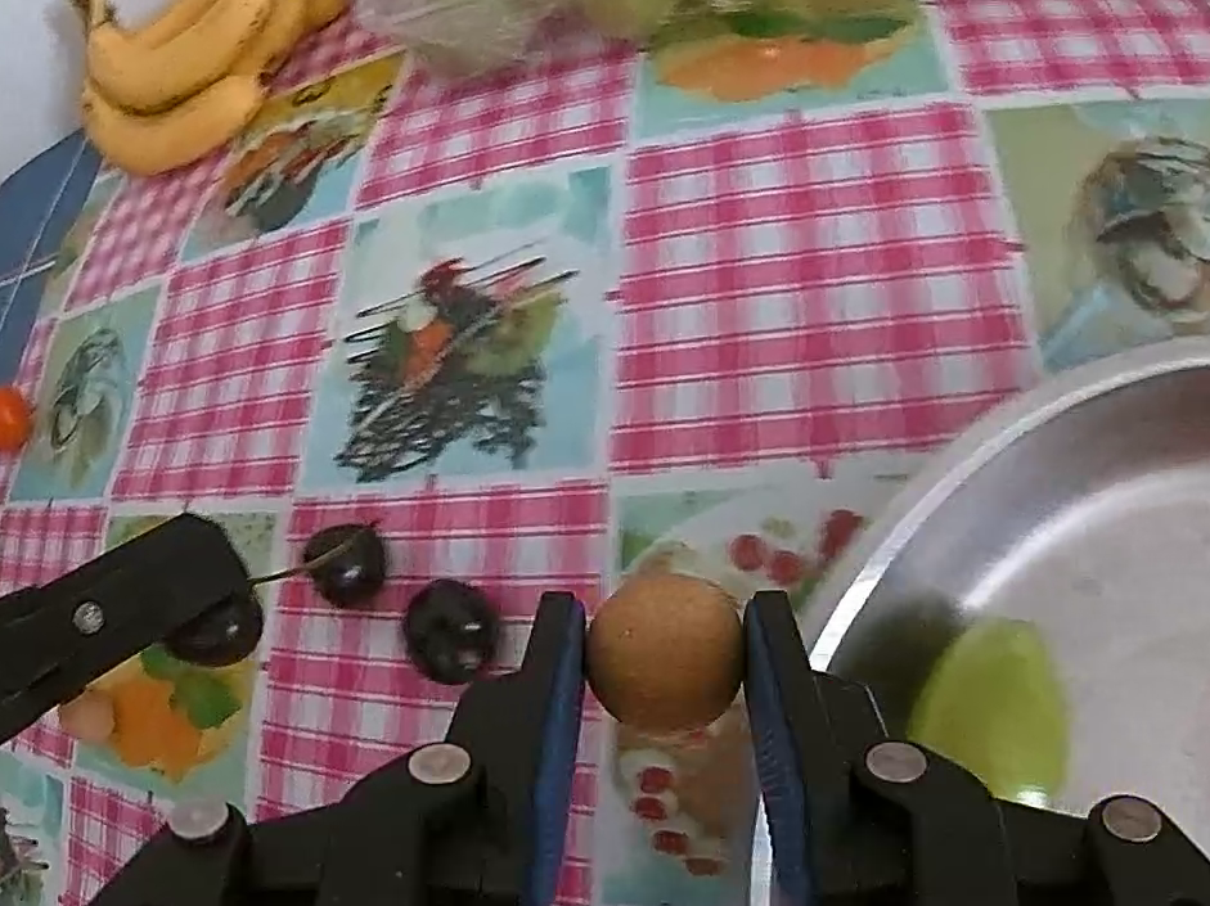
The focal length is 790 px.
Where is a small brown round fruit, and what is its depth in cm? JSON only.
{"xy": [669, 634], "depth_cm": 11.2}
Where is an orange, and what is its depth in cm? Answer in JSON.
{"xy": [4, 419], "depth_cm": 32.5}
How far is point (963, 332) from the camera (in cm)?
21.0
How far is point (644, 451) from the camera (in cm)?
22.6
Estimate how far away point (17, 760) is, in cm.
25.6
